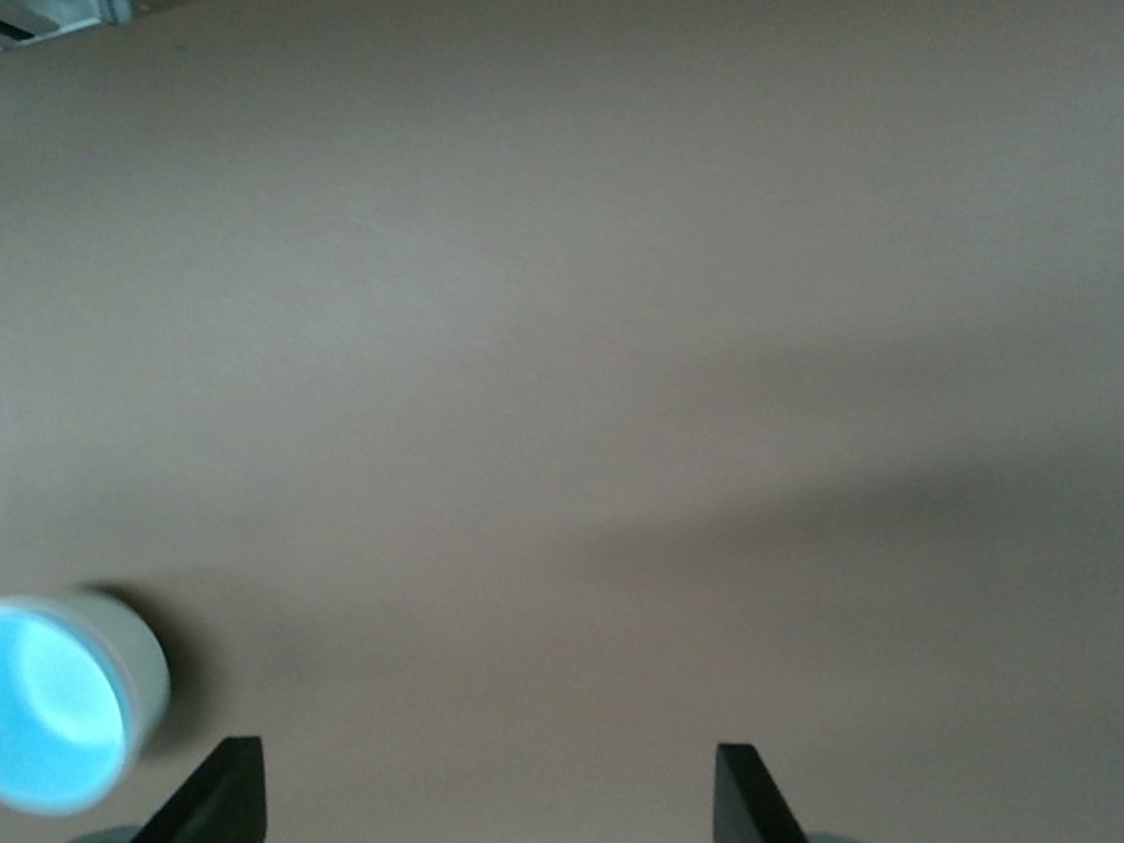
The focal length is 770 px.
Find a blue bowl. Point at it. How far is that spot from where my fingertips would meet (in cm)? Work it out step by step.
Where the fingertips would meet: pixel (496, 756), depth ≈ 16.4 cm
Blue bowl: pixel (26, 707), depth ≈ 45.6 cm
Ahead = object depth - fingertip depth = 45.6 - 16.4 = 29.2 cm
Right of the fingertips ≈ -30.2 cm
Down from the fingertips ≈ 7.8 cm
Distance = √(ahead² + right² + down²) = √(29.2² + (-30.2)² + 7.8²) = 42.7 cm
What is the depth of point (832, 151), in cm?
35.1
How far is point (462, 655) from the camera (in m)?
0.429
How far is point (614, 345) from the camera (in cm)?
38.3
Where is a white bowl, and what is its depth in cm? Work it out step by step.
Position in the image: (143, 675)
Edge pixels: (38, 596), (61, 814)
Span in the image = √((61 - 38)² + (814 - 596)²) = 219 px
Actual span ≈ 12.3 cm
Depth = focal length · actual span / span in the image = 770 · 12.3 / 219 = 43.2 cm
